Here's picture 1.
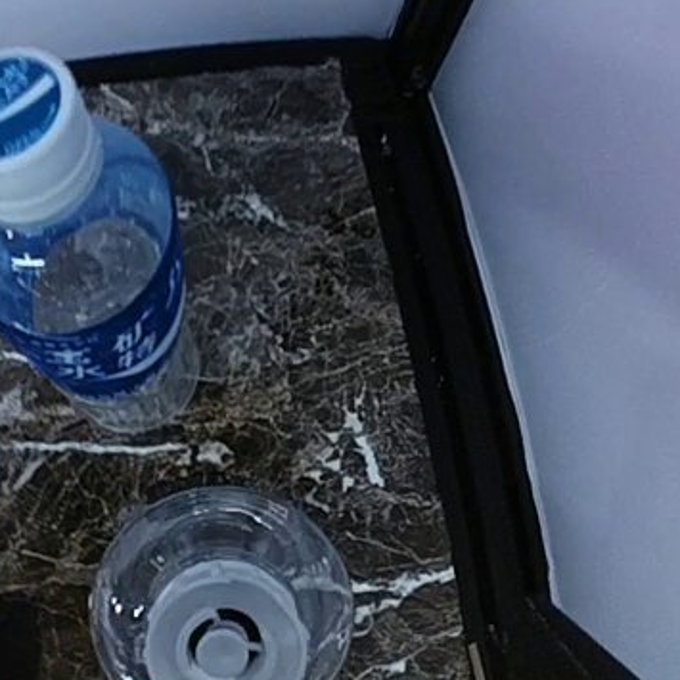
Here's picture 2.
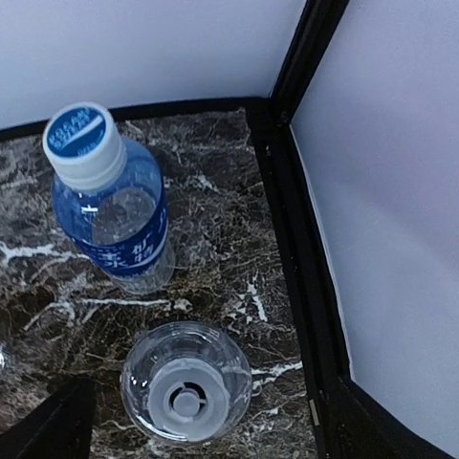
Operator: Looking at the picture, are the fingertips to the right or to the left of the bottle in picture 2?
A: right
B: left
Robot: A
